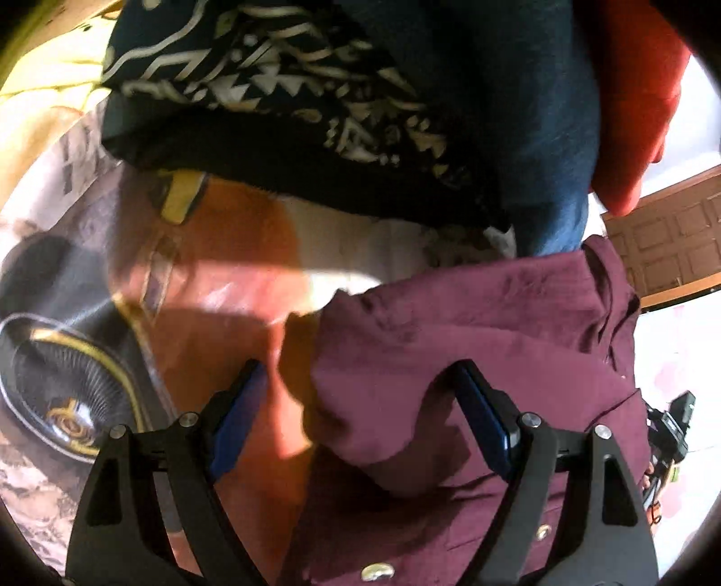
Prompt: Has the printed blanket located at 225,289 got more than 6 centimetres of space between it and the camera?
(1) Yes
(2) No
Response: (1) Yes

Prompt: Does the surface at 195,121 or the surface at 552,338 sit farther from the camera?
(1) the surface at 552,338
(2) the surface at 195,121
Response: (1) the surface at 552,338

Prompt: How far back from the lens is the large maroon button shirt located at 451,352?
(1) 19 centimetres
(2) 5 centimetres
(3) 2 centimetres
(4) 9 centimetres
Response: (4) 9 centimetres

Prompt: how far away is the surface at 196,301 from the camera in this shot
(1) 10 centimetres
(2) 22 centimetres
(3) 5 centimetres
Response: (1) 10 centimetres

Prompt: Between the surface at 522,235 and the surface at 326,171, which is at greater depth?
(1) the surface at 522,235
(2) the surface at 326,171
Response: (2) the surface at 326,171

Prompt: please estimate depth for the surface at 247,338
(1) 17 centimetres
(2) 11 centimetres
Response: (2) 11 centimetres

